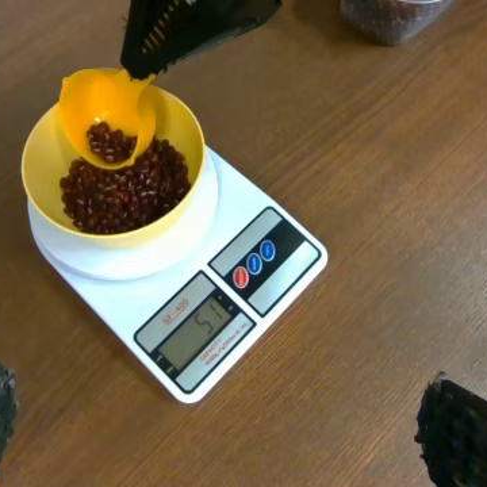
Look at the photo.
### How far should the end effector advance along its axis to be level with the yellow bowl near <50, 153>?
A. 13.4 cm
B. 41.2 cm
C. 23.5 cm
C. 23.5 cm

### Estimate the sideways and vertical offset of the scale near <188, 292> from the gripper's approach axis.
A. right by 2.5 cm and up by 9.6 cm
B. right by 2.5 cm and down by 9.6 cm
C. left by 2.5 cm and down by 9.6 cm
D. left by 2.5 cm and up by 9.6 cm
C. left by 2.5 cm and down by 9.6 cm

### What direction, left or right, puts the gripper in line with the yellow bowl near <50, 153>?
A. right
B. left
B. left

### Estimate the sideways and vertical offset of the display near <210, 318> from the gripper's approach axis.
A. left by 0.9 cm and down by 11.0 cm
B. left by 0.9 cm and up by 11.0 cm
A. left by 0.9 cm and down by 11.0 cm

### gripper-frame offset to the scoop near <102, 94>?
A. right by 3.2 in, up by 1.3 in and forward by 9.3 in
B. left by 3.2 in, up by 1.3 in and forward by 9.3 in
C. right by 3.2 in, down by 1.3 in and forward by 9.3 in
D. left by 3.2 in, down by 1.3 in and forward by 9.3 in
B. left by 3.2 in, up by 1.3 in and forward by 9.3 in

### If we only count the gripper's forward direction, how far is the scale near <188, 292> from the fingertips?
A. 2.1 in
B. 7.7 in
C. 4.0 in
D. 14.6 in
B. 7.7 in

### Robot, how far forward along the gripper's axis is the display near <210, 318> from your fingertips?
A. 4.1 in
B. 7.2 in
B. 7.2 in

